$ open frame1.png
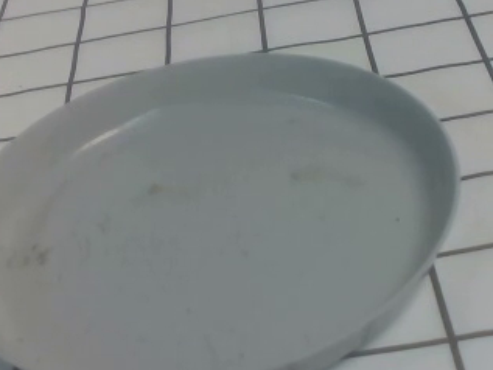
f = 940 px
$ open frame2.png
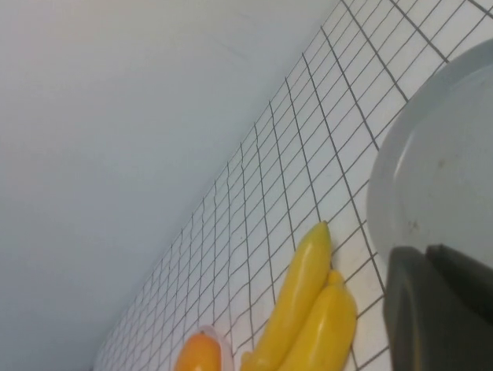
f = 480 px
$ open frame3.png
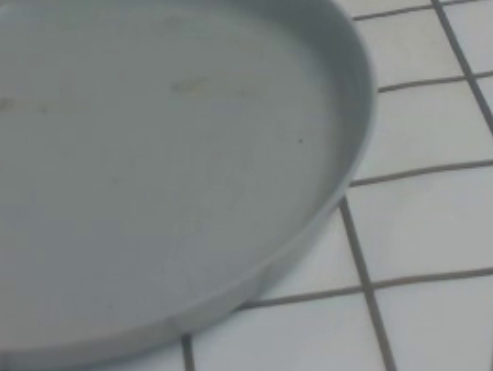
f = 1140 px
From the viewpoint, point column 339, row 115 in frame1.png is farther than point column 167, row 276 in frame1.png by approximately 5.7 centimeters.
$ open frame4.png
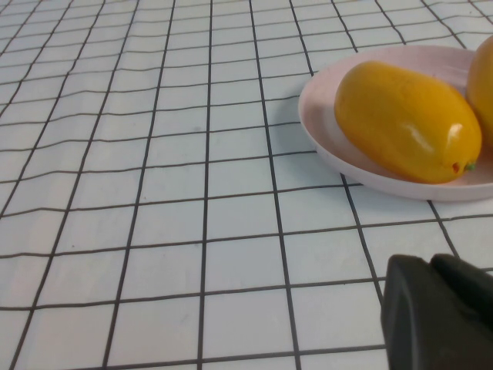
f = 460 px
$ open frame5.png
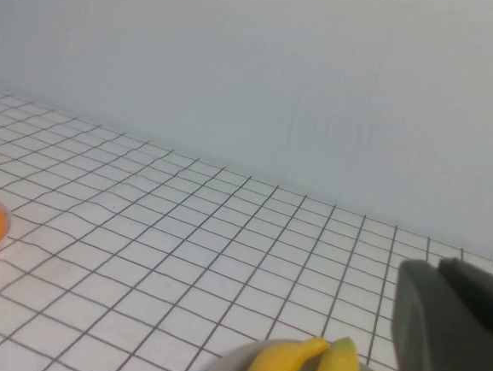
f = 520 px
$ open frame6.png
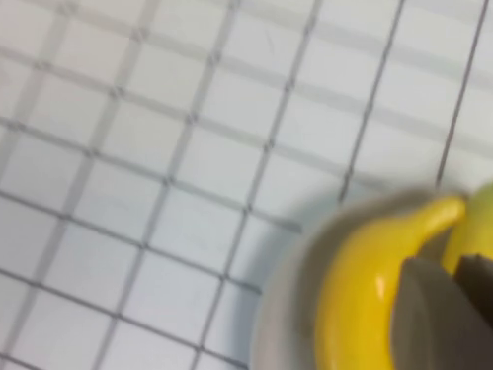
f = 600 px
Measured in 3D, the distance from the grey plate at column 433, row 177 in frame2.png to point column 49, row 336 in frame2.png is 103.0 centimeters.
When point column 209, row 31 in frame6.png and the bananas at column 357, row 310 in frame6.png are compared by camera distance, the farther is point column 209, row 31 in frame6.png.
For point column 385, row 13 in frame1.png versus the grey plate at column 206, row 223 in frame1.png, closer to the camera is the grey plate at column 206, row 223 in frame1.png.
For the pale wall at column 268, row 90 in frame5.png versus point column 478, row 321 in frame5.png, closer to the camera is point column 478, row 321 in frame5.png.
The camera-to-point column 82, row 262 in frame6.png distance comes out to 33.3 centimeters.
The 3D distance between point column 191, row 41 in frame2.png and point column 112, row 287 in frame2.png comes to 59.1 centimeters.
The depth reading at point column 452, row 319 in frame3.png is 29.5 centimeters.
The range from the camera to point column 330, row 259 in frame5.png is 66.2 centimeters.
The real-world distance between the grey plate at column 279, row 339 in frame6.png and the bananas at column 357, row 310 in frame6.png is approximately 5.3 centimeters.
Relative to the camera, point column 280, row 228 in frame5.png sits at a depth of 70.9 centimeters.
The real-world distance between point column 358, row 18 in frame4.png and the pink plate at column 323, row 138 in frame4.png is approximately 22.6 centimeters.
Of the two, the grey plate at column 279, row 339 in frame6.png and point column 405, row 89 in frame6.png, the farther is point column 405, row 89 in frame6.png.
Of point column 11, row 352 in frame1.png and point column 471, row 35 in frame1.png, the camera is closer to point column 11, row 352 in frame1.png.
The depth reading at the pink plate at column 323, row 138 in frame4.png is 35.1 centimeters.
